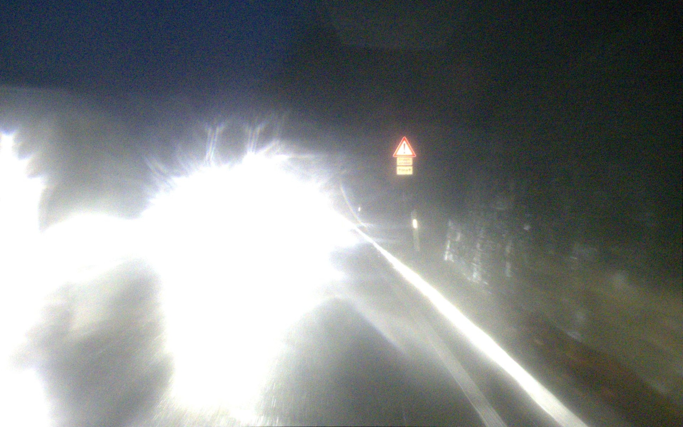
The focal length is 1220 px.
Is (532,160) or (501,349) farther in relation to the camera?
(532,160)

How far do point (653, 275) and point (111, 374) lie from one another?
4.45m

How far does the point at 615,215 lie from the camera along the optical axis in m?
10.3

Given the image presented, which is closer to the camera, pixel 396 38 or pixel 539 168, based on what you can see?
pixel 539 168

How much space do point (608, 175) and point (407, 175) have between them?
111ft

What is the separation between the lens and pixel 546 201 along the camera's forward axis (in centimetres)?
1407

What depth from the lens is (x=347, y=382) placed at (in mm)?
9765

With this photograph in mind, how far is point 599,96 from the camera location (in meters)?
11.7

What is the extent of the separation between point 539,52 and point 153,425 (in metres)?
19.9

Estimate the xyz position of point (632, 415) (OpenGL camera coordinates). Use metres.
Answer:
(1.85, -1.29, -7.67)

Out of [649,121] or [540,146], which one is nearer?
[649,121]

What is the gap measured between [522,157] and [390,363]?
20.2 feet

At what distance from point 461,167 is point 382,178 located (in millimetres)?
2920

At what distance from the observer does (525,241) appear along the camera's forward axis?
15.2 metres

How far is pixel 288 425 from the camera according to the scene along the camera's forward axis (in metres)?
8.08

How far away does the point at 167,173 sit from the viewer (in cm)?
5128

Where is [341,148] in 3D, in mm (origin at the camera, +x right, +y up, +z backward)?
(81, 2199, -44451)

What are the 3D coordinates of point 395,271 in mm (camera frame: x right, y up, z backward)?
(1061, -1173, -23102)

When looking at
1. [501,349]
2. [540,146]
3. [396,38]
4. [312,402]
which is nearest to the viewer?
[312,402]

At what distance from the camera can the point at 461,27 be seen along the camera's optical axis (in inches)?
1527

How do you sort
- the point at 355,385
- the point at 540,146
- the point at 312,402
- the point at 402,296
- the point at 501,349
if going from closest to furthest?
the point at 312,402
the point at 355,385
the point at 501,349
the point at 540,146
the point at 402,296

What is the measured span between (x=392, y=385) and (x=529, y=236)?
5563 millimetres

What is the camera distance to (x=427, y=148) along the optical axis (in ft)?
146
